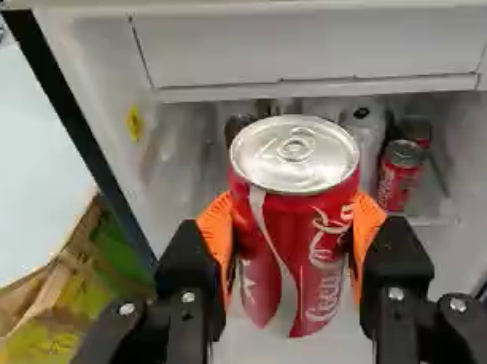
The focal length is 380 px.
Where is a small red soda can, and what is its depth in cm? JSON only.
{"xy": [401, 156], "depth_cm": 51.9}
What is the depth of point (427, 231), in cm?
60.1
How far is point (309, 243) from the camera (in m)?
0.159
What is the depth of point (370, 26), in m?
0.341
